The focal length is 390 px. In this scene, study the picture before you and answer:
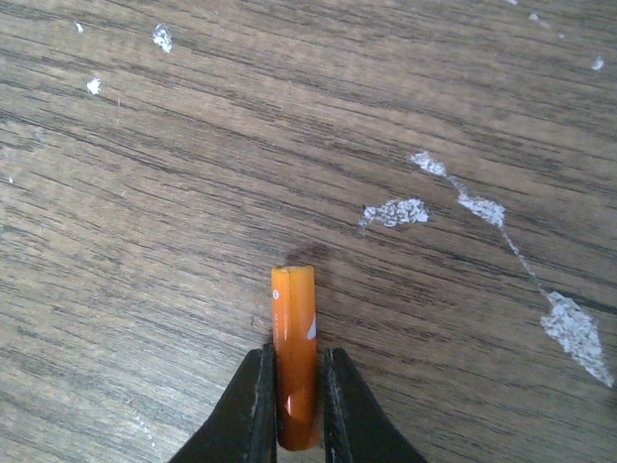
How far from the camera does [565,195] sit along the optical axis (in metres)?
0.088

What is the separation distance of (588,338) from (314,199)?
0.235ft

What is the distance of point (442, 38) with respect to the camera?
0.303ft

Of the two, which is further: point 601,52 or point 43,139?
point 43,139

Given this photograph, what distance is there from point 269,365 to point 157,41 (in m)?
0.089

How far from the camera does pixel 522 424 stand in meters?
0.090

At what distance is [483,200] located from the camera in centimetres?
9.1

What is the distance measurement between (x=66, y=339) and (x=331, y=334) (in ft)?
0.247

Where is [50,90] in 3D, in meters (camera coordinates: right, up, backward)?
(-0.073, 0.040, -0.109)

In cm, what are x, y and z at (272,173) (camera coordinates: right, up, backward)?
(-0.9, 1.5, -9.9)

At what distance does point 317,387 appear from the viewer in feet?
0.303

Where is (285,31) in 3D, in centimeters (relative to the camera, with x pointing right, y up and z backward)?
(-0.6, 5.1, -9.8)

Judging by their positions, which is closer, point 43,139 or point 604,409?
point 604,409

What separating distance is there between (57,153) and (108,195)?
0.066 ft

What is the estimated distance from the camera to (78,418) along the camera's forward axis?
108 millimetres

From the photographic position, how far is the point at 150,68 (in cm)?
10.4

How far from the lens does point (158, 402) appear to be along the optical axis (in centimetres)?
10.4

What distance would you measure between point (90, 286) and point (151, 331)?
0.022 meters

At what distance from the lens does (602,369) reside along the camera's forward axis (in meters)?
0.087
